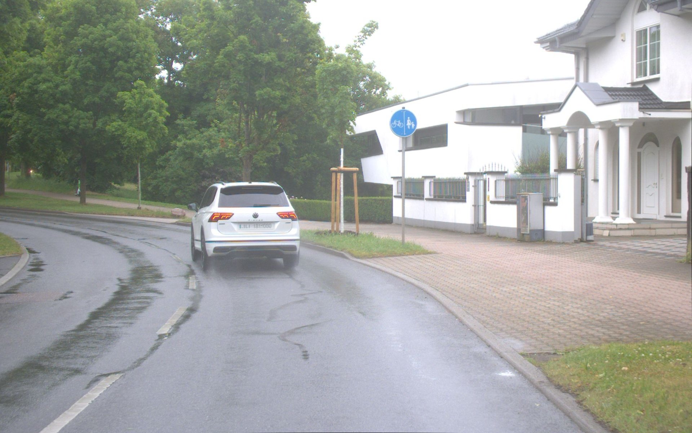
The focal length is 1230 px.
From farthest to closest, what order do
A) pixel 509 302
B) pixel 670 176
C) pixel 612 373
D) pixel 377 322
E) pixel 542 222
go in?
pixel 670 176, pixel 542 222, pixel 509 302, pixel 377 322, pixel 612 373

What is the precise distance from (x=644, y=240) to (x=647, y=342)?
51.2ft

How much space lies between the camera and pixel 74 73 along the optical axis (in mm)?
59079

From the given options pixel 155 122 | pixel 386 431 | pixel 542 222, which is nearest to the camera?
pixel 386 431

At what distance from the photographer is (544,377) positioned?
9.64 meters

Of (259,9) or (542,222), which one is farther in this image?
(259,9)

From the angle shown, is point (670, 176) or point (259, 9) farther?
point (259, 9)

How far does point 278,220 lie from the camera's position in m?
22.1

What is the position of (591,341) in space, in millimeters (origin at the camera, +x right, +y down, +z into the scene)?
(2318, 1203, 11537)

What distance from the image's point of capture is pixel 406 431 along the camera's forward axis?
7.85m

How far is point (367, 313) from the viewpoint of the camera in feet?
47.9

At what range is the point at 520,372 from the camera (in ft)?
33.6

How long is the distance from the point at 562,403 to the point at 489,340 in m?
3.54

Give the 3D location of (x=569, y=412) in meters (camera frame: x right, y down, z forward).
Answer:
(1.52, 1.34, 8.31)

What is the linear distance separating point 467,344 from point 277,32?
29.9 metres

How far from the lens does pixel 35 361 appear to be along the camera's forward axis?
11.0m

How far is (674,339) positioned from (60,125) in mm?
51341

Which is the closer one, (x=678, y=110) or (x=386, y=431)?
(x=386, y=431)

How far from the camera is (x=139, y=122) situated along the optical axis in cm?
5657

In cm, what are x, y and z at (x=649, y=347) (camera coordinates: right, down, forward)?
(268, 117, 1082)

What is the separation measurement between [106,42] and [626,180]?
97.5ft

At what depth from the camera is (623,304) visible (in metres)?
14.6

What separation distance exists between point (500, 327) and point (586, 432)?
17.4 feet
